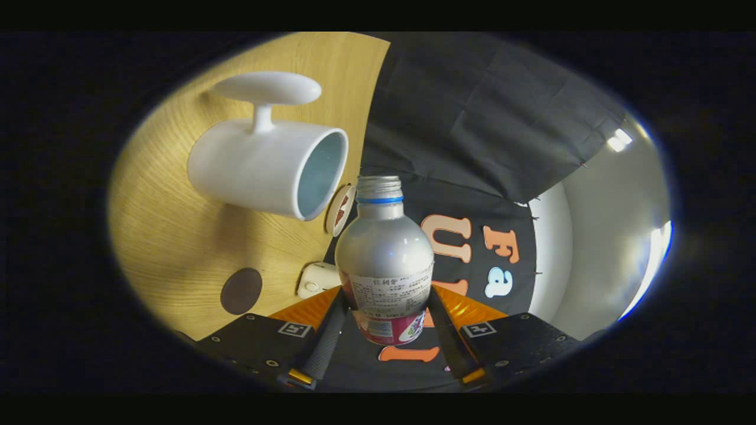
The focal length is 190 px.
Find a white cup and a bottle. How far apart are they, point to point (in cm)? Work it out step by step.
White cup: pixel (266, 171), depth ≈ 7.5 cm
Bottle: pixel (383, 254), depth ≈ 10.1 cm
Difference across the image ≈ 7.2 cm
Depth difference = 10.1 - 7.5 = 2.6 cm
Total distance = √(difference across the image² + depth difference²) = √(7.2² + 2.6²) = 7.7 cm
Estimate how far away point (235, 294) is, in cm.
17.4
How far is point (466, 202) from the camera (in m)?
1.040
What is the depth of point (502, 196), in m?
1.038
